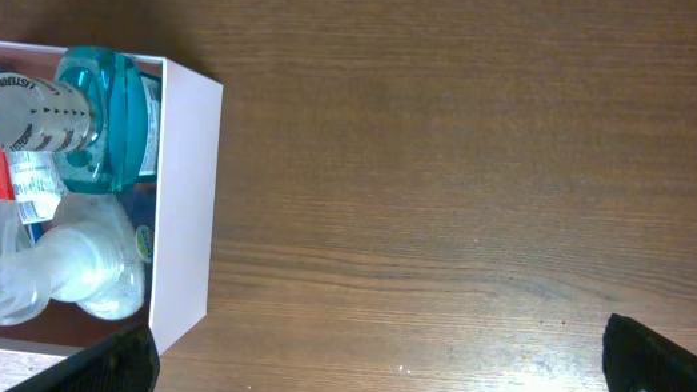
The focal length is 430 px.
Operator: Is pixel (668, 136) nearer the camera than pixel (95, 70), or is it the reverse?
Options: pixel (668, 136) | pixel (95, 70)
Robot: pixel (95, 70)
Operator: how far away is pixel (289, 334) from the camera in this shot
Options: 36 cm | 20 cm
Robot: 36 cm
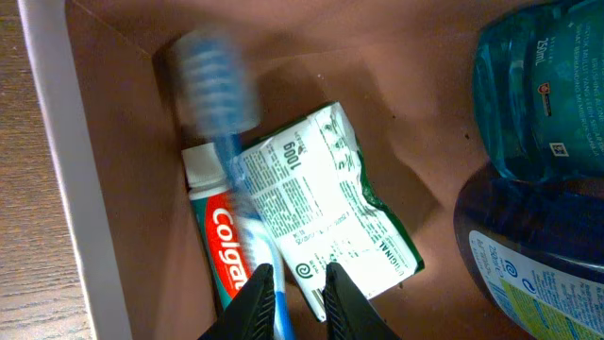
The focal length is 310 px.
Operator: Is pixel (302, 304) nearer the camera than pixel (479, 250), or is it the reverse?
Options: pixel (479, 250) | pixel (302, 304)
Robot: pixel (479, 250)
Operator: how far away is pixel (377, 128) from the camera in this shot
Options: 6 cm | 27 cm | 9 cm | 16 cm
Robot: 16 cm
